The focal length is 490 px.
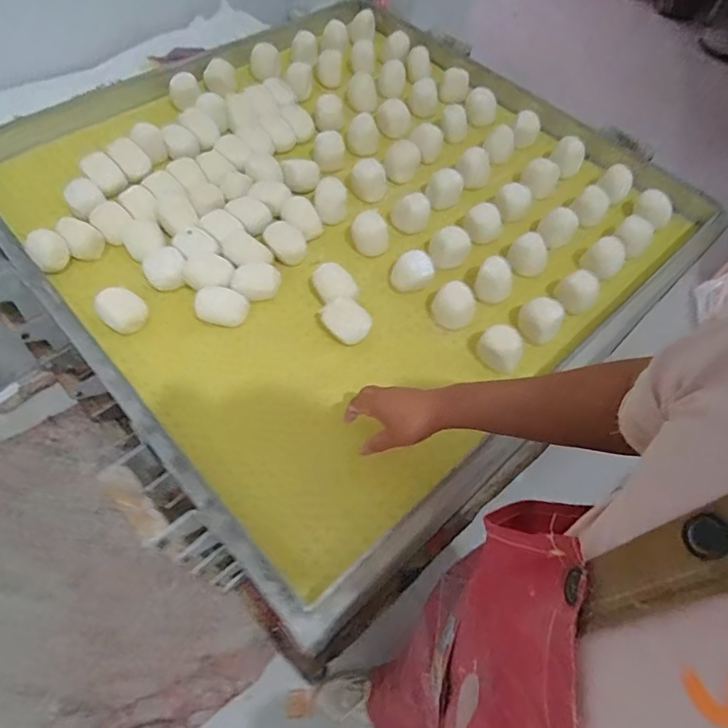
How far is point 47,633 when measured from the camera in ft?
3.963

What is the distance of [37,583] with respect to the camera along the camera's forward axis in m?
1.267

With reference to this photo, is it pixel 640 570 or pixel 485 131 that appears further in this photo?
pixel 485 131

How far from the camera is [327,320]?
72.7 centimetres

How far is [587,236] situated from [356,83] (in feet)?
1.949

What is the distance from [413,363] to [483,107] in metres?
0.657

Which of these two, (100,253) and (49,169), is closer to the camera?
(100,253)

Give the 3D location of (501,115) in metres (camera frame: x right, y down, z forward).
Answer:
(0.301, -0.541, 1.081)

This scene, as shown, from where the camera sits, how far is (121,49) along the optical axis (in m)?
1.641

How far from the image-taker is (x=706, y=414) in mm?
233

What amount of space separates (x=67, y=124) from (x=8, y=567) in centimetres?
112.5

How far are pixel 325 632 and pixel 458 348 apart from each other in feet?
1.446

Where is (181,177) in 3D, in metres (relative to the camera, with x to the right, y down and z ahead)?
(-0.321, -0.327, 0.867)

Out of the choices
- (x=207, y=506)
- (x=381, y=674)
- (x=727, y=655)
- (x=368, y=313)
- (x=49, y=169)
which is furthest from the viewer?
(x=381, y=674)

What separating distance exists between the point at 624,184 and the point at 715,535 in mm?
861

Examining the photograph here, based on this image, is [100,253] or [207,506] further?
[100,253]

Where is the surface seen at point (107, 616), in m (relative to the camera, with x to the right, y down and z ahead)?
(-0.659, 0.650, 1.243)

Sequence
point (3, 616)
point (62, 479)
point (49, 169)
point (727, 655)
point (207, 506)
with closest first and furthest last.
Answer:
point (727, 655) → point (207, 506) → point (49, 169) → point (3, 616) → point (62, 479)

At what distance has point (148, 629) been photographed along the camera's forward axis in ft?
4.068

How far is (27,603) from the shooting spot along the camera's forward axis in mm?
1240

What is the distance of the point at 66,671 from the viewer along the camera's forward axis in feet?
3.824

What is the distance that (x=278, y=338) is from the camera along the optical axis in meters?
0.756
